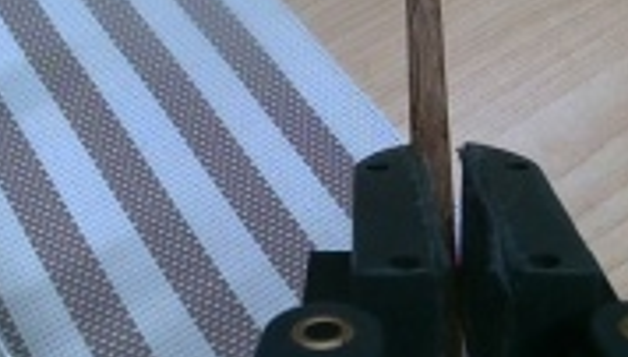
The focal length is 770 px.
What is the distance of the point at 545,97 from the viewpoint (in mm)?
212

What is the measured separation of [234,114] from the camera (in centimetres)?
20.9

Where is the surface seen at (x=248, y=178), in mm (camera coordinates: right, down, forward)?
(-16, 0, 199)

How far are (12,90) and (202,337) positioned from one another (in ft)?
0.299

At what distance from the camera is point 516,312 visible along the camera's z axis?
0.241ft

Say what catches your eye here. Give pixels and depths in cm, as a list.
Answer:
- striped placemat [75, 83]: 21.5 cm

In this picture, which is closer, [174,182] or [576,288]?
[576,288]

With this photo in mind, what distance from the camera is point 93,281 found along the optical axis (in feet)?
0.605

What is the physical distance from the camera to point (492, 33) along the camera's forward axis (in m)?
0.224

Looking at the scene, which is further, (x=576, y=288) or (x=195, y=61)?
(x=195, y=61)

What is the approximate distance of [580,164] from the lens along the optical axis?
200mm

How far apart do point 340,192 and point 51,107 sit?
8.2 cm

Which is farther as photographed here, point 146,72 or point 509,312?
point 146,72

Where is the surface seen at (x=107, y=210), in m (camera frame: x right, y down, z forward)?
(-0.051, 0.008, 0.195)

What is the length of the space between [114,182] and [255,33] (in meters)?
0.060

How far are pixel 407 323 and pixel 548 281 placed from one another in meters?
0.014

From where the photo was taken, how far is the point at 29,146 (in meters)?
0.204

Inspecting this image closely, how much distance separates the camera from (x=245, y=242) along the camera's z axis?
18.9 centimetres
